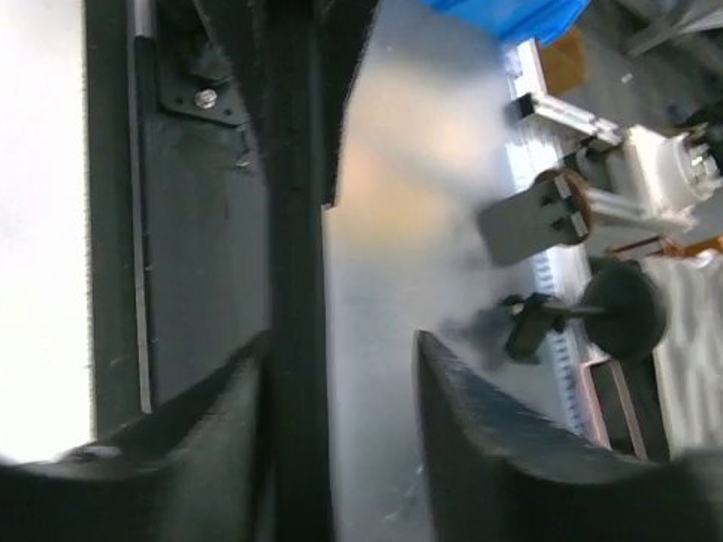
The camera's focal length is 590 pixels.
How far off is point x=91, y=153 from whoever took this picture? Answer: 38.7 cm
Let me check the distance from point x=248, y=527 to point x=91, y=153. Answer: 34.9 cm
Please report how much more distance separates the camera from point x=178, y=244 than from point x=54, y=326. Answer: 6.6 cm
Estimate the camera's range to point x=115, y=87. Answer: 41.3 cm
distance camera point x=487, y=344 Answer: 60.6 cm
